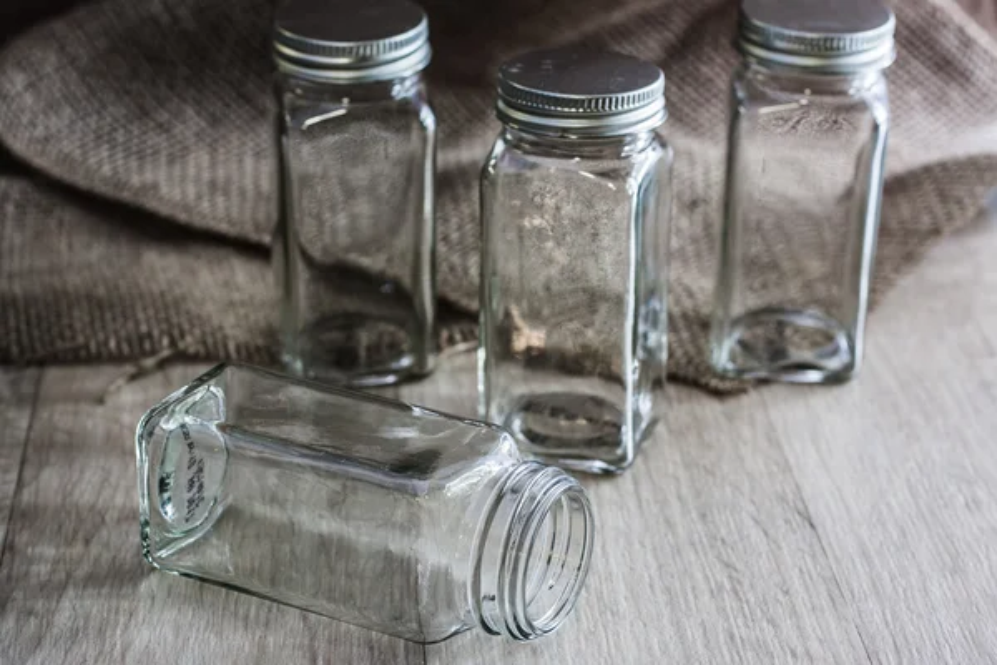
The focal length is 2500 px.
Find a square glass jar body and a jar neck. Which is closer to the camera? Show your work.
Square glass jar body: pixel (575, 295), depth ≈ 63.0 cm
Jar neck: pixel (530, 552), depth ≈ 55.7 cm
Comparison: 55.7 < 63.0
Closer: jar neck
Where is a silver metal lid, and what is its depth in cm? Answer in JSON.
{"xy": [580, 93], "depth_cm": 58.9}
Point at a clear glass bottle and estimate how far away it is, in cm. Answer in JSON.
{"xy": [359, 509], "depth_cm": 57.7}
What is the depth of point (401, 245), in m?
0.678
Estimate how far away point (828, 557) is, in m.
0.597
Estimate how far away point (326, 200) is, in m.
0.666
